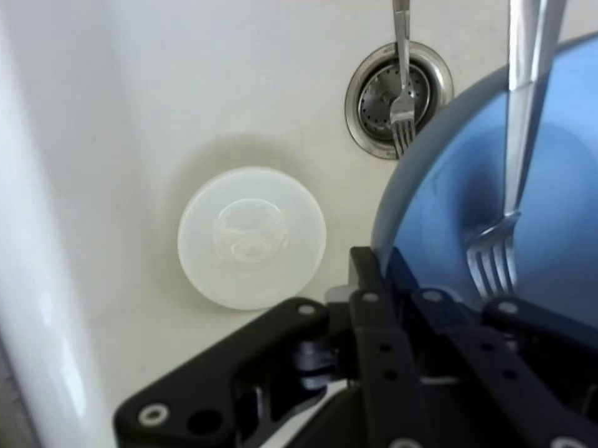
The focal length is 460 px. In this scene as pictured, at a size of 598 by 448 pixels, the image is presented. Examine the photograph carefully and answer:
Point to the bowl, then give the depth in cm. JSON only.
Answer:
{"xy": [595, 187], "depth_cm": 19.0}

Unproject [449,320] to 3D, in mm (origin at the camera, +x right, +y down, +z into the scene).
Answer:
(38, 25, 116)

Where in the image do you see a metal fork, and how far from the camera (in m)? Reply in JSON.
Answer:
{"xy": [521, 124], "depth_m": 0.146}

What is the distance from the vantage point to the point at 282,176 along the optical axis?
1.365 feet

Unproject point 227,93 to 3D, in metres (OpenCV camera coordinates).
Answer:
(-0.065, -0.118, 0.410)

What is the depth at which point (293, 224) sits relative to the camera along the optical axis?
1.415 ft

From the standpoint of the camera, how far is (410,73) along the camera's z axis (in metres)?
0.447

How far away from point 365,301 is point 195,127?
0.326m

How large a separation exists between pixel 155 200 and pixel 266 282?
0.130 metres

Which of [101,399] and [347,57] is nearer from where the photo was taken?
[101,399]

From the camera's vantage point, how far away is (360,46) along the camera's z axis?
1.396 ft

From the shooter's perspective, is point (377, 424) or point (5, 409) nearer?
point (377, 424)

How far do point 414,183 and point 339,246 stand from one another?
340 millimetres

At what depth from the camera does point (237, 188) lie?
411 millimetres

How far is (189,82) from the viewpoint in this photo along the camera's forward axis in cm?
39.9

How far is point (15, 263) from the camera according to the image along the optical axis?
0.737ft

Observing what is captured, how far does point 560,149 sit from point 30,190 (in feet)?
0.779

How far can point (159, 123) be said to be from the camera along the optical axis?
40.2 centimetres

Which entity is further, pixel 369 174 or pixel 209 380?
pixel 369 174
